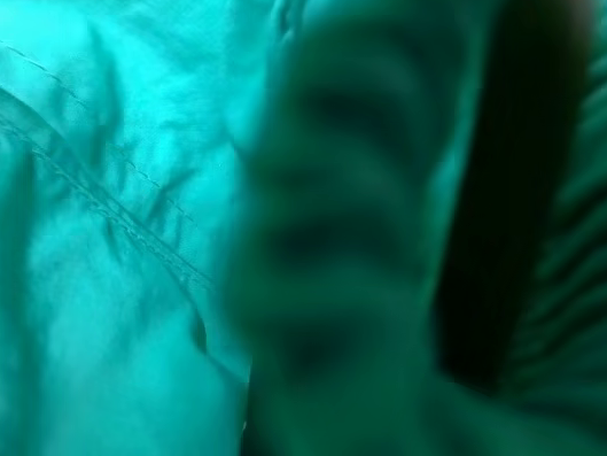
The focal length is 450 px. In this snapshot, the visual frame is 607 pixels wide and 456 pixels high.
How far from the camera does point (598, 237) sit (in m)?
0.106

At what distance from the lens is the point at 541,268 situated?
10.6 centimetres

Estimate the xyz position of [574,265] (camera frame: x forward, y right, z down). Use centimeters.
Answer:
(10.2, 6.1, 0.9)

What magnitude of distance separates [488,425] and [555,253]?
0.054 metres

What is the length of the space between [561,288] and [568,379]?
20 mm

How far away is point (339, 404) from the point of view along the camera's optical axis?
0.259 ft

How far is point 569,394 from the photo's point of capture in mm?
87

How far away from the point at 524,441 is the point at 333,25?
0.283 ft

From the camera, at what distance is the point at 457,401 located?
3.12 inches

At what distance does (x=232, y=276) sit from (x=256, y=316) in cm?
1.3

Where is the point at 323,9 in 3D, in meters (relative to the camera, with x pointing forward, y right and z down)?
(0.099, 0.004, -0.048)

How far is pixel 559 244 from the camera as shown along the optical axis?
107 millimetres

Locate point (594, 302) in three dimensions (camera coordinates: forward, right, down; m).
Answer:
(0.097, 0.063, 0.016)

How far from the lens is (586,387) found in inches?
3.43

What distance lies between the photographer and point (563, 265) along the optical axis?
0.338 feet

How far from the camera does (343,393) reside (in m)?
0.080
